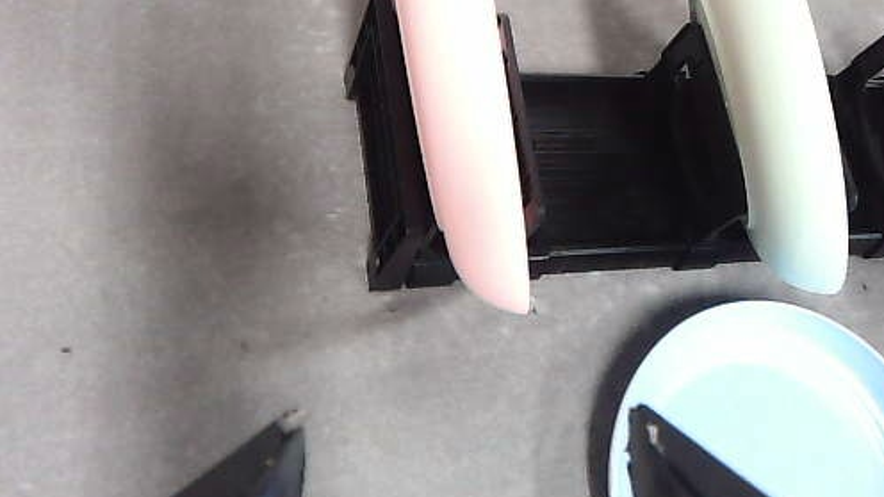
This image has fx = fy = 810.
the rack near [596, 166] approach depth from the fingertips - 13.1 in
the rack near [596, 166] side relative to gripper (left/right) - Right
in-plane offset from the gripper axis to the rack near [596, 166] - 2.8 in to the right; 1.9 in down
